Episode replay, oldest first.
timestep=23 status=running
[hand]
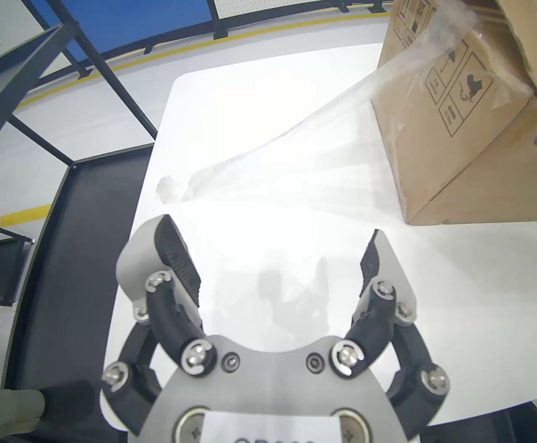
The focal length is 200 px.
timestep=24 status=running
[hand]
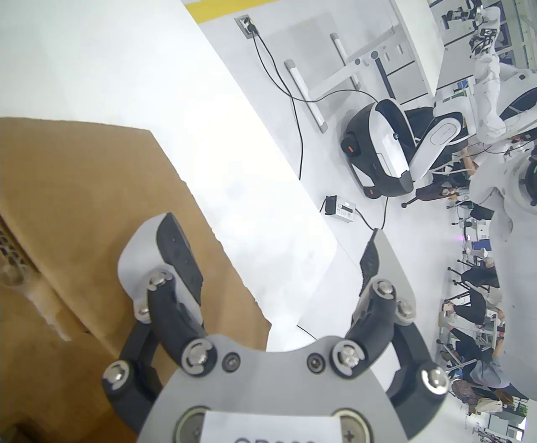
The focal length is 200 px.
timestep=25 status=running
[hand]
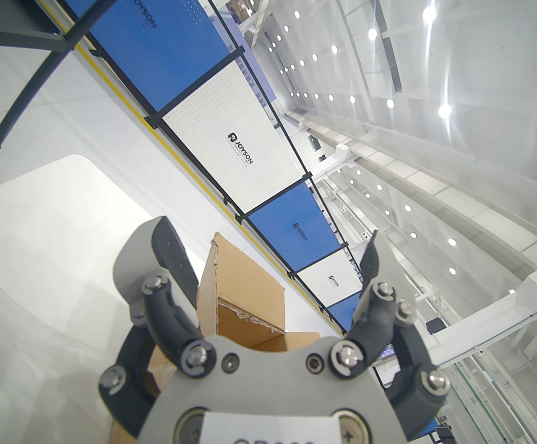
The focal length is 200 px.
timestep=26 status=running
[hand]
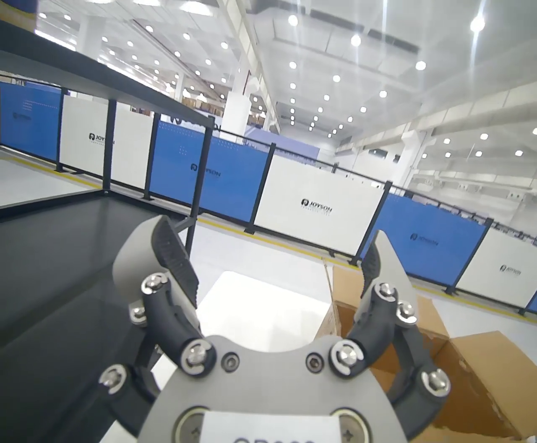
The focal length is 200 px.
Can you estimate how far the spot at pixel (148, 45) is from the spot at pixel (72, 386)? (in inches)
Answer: Between the spot at pixel (72, 386) and the spot at pixel (148, 45), the distance is 245.6 inches.
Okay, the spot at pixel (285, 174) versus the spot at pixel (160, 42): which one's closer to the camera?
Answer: Of the spot at pixel (285, 174) and the spot at pixel (160, 42), nearest the camera position is the spot at pixel (285, 174).
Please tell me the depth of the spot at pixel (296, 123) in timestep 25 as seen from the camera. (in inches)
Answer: By my estimate, the spot at pixel (296, 123) in timestep 25 is 290.6 inches from the camera.
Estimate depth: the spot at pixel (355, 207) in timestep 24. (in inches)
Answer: The distance from the camera to the spot at pixel (355, 207) in timestep 24 is 64.1 inches.
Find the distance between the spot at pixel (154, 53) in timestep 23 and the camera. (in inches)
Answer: The range from the camera to the spot at pixel (154, 53) in timestep 23 is 71.5 inches.
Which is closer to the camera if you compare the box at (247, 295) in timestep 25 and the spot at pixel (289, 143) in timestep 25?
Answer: In the depth comparison of the box at (247, 295) in timestep 25 and the spot at pixel (289, 143) in timestep 25, the closer one is the box at (247, 295) in timestep 25.
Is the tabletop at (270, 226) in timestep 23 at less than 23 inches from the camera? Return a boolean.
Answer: True
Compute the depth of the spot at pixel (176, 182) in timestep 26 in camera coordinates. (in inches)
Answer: The distance from the camera to the spot at pixel (176, 182) in timestep 26 is 103.1 inches.
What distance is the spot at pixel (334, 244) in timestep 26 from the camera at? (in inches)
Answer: Along the camera's viewing axis, the spot at pixel (334, 244) in timestep 26 is 106.1 inches out.
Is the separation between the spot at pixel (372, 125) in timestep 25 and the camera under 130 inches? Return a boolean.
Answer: False
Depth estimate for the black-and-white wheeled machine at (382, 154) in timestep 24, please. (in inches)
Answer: The distance from the camera to the black-and-white wheeled machine at (382, 154) in timestep 24 comes out to 52.7 inches.
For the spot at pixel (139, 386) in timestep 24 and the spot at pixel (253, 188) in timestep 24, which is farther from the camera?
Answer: Comparing the spot at pixel (253, 188) in timestep 24 and the spot at pixel (139, 386) in timestep 24, the more distant object is the spot at pixel (253, 188) in timestep 24.
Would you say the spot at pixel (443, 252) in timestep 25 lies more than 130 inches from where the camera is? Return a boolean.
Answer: True
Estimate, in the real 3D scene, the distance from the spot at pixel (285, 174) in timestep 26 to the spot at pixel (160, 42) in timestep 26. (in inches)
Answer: The actual distance between the spot at pixel (285, 174) in timestep 26 and the spot at pixel (160, 42) in timestep 26 is close to 184.2 inches.
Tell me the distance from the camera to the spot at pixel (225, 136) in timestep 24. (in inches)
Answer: The distance from the camera to the spot at pixel (225, 136) in timestep 24 is 11.1 inches.
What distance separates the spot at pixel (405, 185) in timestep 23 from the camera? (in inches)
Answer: The spot at pixel (405, 185) in timestep 23 appears at a camera distance of 9.0 inches.
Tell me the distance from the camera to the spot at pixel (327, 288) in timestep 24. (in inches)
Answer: The z-distance from the camera to the spot at pixel (327, 288) in timestep 24 is 55.4 inches.
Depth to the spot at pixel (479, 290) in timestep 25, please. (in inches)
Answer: The spot at pixel (479, 290) in timestep 25 lies at roughly 209.0 inches from the camera.
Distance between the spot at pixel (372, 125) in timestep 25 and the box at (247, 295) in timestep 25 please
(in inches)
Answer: Taking depth into account, the spot at pixel (372, 125) in timestep 25 and the box at (247, 295) in timestep 25 are 302.1 inches apart.
